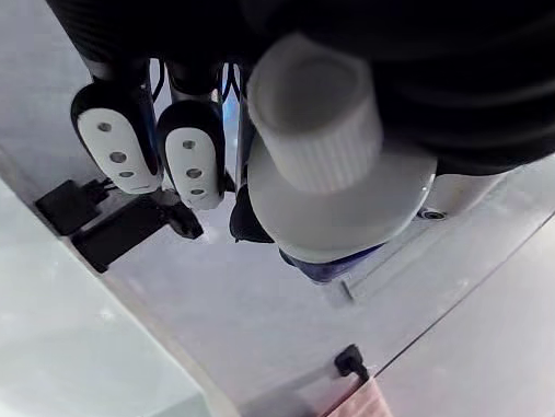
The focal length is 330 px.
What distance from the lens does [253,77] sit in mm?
61

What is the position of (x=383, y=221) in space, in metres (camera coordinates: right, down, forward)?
(0.023, 0.003, 0.072)

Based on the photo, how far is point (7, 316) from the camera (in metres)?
0.254

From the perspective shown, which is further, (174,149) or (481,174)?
(174,149)

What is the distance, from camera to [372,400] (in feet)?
2.366

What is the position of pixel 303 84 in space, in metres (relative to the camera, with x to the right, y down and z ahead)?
(0.005, -0.021, 0.058)

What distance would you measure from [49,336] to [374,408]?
0.676 meters

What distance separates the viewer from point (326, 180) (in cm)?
6.9

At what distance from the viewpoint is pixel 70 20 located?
66mm

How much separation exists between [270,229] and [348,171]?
0.087 ft

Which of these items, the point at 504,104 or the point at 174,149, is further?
the point at 174,149

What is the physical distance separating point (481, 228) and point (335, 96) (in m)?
0.927

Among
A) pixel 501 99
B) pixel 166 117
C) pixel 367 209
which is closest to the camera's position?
pixel 501 99

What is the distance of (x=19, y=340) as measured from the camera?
10.23 inches

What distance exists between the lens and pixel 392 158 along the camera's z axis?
7.1 centimetres

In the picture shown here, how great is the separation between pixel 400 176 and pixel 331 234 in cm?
1.9

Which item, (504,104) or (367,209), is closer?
(504,104)

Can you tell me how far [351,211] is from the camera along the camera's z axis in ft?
0.241

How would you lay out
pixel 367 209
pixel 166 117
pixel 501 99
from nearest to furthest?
pixel 501 99 < pixel 367 209 < pixel 166 117

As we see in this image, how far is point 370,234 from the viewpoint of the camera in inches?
2.91

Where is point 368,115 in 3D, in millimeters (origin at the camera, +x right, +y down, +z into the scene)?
(16, -16, 58)

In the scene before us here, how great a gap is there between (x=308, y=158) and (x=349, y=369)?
762 millimetres
